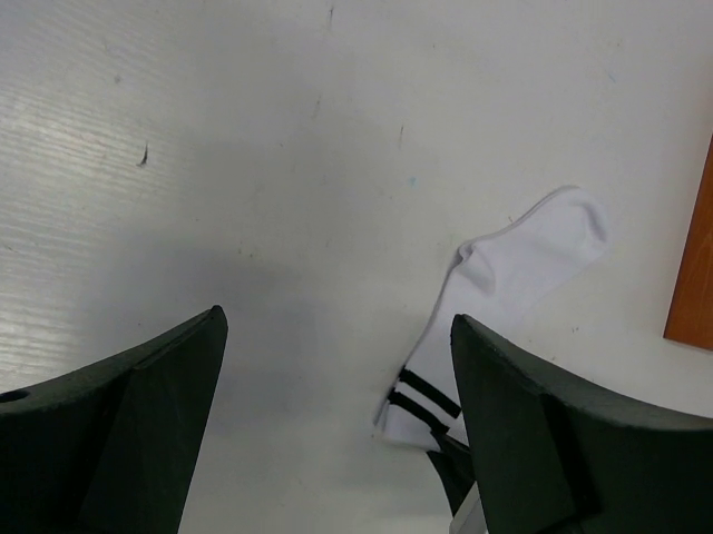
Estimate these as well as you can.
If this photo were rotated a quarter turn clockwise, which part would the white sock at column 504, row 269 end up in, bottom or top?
bottom
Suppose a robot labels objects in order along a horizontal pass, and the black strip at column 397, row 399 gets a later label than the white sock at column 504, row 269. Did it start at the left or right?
right
